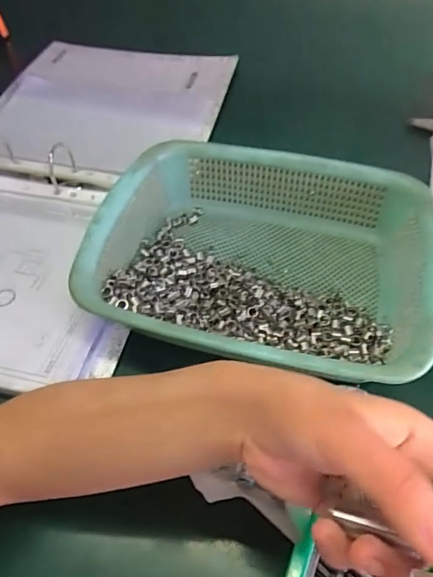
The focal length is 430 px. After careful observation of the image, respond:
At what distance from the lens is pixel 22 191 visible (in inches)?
19.23

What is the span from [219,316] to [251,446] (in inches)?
7.15

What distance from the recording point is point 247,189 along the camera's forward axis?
1.513ft

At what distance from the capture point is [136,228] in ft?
1.416

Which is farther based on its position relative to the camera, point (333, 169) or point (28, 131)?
point (28, 131)

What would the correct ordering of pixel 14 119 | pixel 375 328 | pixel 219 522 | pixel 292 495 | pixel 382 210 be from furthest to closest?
pixel 14 119
pixel 382 210
pixel 375 328
pixel 219 522
pixel 292 495

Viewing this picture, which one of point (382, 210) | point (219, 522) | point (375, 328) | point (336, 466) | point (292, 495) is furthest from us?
point (382, 210)

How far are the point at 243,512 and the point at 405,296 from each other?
0.709 feet

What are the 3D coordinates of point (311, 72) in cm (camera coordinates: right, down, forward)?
(22.3, -50.5, 97.7)

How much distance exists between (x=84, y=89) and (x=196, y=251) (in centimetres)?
36.4

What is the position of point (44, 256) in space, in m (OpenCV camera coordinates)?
(-0.169, -0.032, 0.440)

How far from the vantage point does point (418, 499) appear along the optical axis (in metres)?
0.151

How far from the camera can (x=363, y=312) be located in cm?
39.9

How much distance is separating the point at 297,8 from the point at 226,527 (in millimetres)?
1025

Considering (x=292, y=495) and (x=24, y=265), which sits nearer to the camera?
(x=292, y=495)

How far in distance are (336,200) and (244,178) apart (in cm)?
9.8

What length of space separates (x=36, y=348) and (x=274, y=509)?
0.230 meters

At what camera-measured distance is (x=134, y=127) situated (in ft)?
1.945

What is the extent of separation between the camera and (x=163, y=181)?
454 millimetres

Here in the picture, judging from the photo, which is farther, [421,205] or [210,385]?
[421,205]

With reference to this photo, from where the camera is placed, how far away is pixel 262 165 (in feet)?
1.414

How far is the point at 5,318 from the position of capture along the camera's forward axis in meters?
0.399

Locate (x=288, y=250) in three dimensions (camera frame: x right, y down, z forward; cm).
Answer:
(7.8, -4.1, 45.8)
